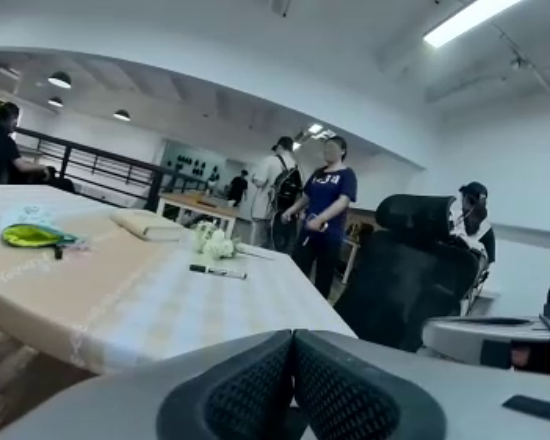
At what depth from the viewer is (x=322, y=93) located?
2.920m

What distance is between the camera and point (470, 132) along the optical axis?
8.854 ft

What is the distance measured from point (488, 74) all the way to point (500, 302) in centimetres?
279.6

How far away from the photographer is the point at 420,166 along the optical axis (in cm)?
329.7

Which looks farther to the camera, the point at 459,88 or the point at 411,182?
the point at 411,182

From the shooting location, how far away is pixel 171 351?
26.8 cm

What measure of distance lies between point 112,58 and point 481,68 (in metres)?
4.826

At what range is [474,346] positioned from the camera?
0.412 ft

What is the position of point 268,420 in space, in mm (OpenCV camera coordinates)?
(-4, 83, 81)

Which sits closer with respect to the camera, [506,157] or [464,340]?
[464,340]

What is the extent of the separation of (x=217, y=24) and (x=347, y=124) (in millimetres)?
2223

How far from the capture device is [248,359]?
8.0 centimetres

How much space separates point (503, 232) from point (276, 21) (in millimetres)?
3979

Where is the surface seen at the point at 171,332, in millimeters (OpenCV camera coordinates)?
(-147, 159, 305)

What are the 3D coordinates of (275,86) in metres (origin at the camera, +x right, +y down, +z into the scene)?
(-0.014, -1.717, 2.816)

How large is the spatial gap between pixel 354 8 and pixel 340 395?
3580 millimetres

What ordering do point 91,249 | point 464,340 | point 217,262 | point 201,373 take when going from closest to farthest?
point 201,373 → point 464,340 → point 91,249 → point 217,262

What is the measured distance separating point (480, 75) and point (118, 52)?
185.57 inches

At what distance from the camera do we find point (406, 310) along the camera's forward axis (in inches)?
28.93

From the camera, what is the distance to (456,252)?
2.186 feet

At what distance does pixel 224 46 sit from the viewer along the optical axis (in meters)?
2.641

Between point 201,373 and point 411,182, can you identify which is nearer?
point 201,373

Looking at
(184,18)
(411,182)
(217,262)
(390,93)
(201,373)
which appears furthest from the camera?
(411,182)
